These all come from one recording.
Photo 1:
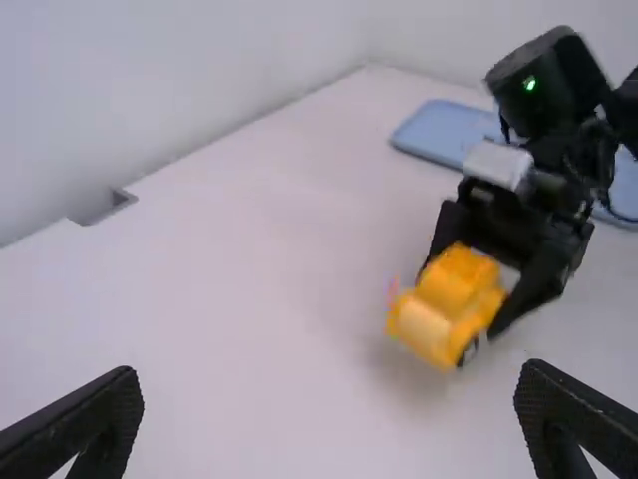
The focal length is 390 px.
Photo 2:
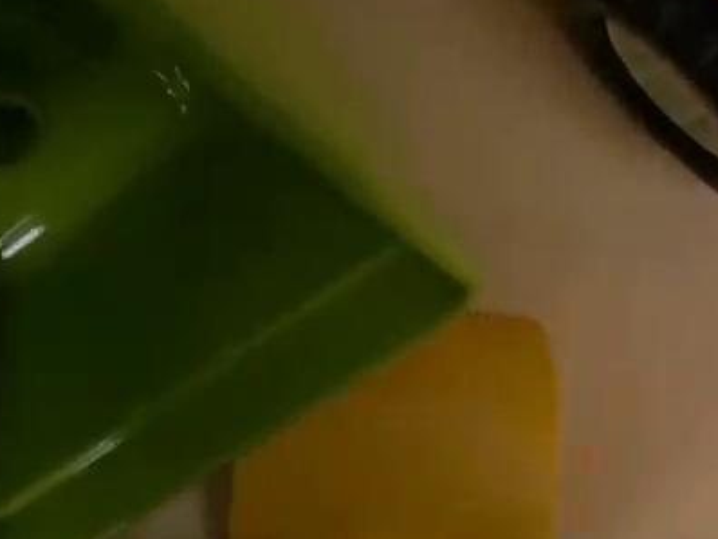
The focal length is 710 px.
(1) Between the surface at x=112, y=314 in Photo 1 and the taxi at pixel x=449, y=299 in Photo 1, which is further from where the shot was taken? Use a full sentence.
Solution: Checking the taxi at pixel x=449, y=299 in Photo 1 against the surface at x=112, y=314 in Photo 1, the farther from the camera turns out to be the surface at x=112, y=314 in Photo 1.
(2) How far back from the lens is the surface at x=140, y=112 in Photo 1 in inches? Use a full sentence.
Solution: Relative to the camera, the surface at x=140, y=112 in Photo 1 sits at a depth of 17.9 inches.
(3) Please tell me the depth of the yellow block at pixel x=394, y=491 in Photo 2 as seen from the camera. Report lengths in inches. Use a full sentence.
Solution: The camera is separated from the yellow block at pixel x=394, y=491 in Photo 2 by 2.6 inches.
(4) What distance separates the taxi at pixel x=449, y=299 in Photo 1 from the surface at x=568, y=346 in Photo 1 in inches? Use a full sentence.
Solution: The estimated distance from the surface at x=568, y=346 in Photo 1 to the taxi at pixel x=449, y=299 in Photo 1 is 6.7 inches.
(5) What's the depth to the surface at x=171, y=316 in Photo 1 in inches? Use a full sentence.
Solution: The surface at x=171, y=316 in Photo 1 appears at a camera distance of 12.4 inches.
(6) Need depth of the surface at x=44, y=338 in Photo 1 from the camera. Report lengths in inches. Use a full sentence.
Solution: Seen from the camera, the surface at x=44, y=338 in Photo 1 lies at a depth of 11.2 inches.
